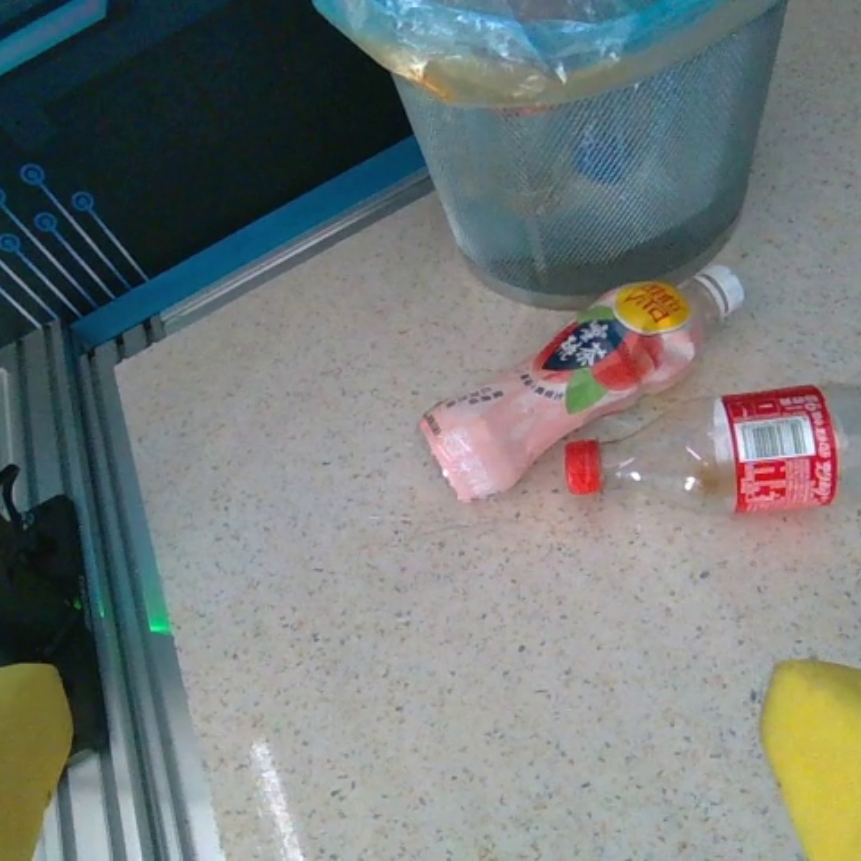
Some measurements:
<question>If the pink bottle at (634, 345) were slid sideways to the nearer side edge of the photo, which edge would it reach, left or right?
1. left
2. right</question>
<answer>2. right</answer>
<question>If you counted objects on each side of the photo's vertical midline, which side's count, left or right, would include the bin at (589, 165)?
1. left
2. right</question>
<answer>2. right</answer>
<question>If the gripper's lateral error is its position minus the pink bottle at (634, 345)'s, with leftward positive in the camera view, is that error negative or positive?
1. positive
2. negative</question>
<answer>1. positive</answer>
